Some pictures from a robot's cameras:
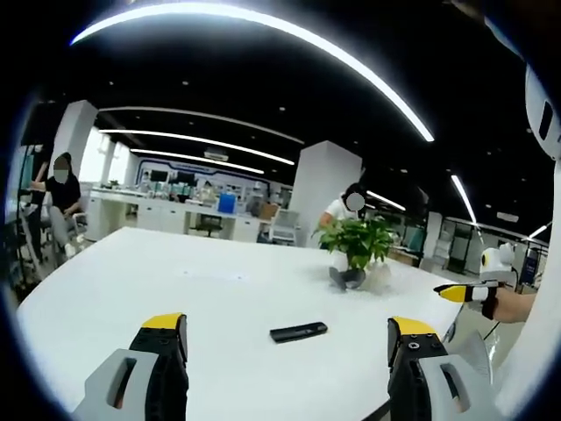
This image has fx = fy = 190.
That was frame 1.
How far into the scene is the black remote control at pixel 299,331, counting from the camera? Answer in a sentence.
Seen from the camera, the black remote control at pixel 299,331 lies at a depth of 37.4 cm.
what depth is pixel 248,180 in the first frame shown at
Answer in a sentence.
Pixel 248,180 in the first frame shown has a depth from the camera of 544.0 cm.
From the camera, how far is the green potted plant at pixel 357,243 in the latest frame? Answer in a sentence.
The camera sees the green potted plant at pixel 357,243 in the latest frame at a depth of 76.7 cm.
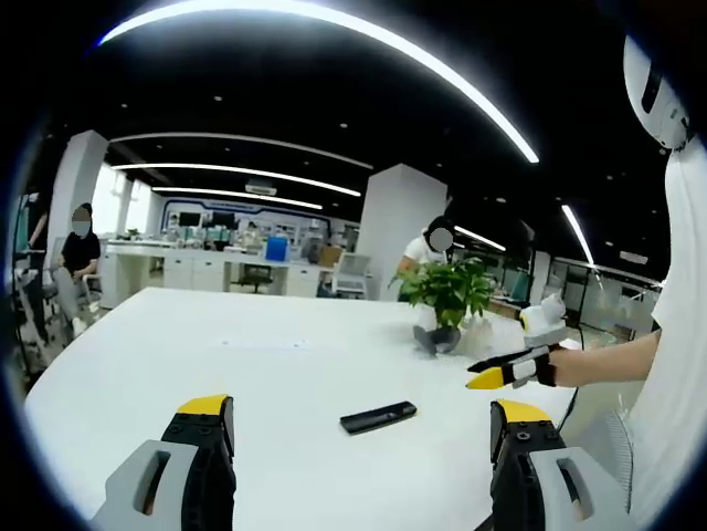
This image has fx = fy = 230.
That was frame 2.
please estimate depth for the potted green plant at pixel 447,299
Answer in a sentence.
The camera depth at the potted green plant at pixel 447,299 is 75.5 cm.
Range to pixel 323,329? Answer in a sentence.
The image puts pixel 323,329 at a depth of 78.0 cm.
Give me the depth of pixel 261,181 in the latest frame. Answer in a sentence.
The camera sees pixel 261,181 in the latest frame at a depth of 464.1 cm.
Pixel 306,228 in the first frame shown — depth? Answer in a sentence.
The camera is separated from pixel 306,228 in the first frame shown by 322.8 cm.
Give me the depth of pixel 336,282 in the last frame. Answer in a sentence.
Pixel 336,282 in the last frame lies at roughly 277.1 cm from the camera.
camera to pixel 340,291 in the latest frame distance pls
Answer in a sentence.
The camera depth at pixel 340,291 in the latest frame is 282.5 cm.
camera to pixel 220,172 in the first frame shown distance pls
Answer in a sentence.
Looking through the camera, pixel 220,172 in the first frame shown is about 503.2 cm away.
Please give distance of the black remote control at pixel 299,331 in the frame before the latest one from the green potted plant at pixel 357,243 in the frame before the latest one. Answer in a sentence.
The Euclidean distance from the black remote control at pixel 299,331 in the frame before the latest one to the green potted plant at pixel 357,243 in the frame before the latest one measures 50.4 cm.
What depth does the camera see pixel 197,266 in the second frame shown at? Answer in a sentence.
The distance from the camera to pixel 197,266 in the second frame shown is 201.4 cm.
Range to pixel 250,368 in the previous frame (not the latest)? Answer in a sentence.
The image puts pixel 250,368 in the previous frame (not the latest) at a depth of 24.8 cm.
